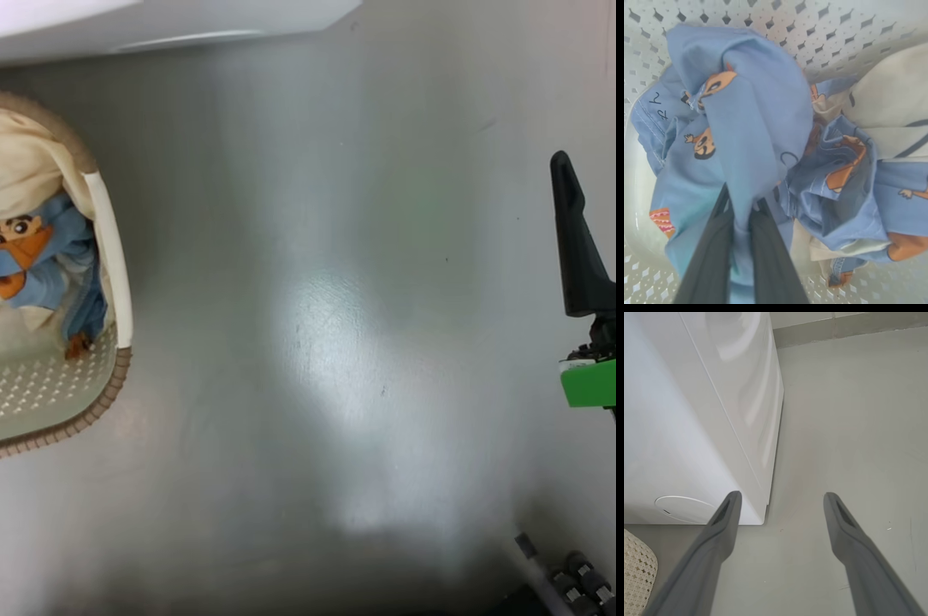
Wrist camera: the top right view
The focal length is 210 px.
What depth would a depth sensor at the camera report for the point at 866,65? 123 mm
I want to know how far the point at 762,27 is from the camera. 100 mm
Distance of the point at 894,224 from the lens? 107 mm
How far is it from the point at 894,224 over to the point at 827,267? 115 mm
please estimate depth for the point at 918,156 105 mm
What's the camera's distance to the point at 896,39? 103 mm
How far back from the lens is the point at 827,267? 198 mm
